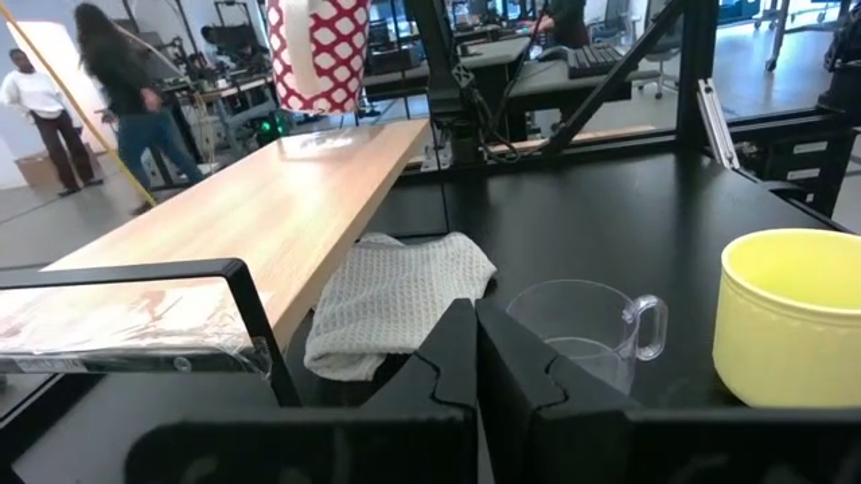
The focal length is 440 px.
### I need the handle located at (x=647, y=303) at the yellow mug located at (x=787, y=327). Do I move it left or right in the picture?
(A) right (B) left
(A)

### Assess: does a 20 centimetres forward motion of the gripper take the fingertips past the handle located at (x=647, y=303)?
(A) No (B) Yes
(B)

